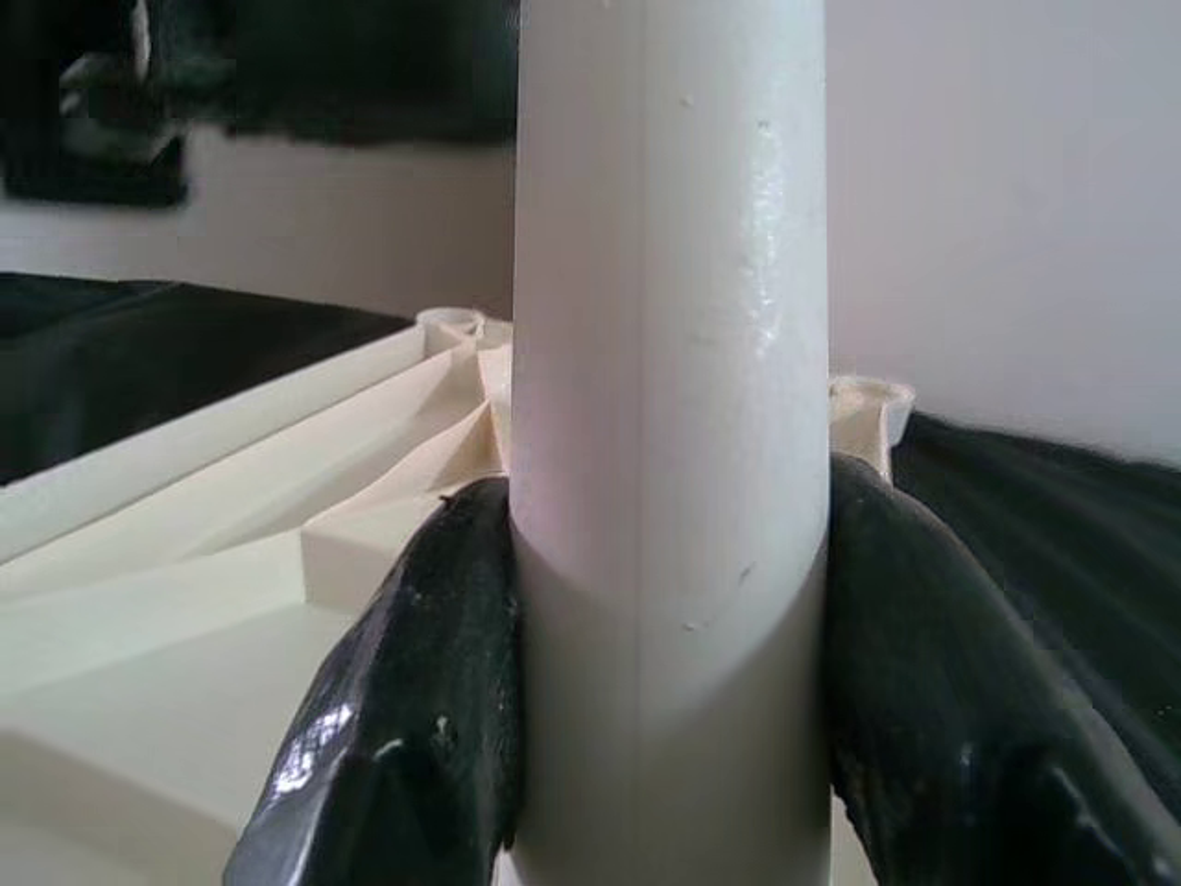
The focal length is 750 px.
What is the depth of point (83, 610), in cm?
24.2
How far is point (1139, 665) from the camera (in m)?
0.288
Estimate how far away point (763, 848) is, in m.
0.068
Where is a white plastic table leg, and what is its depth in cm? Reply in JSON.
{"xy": [670, 388], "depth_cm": 6.6}
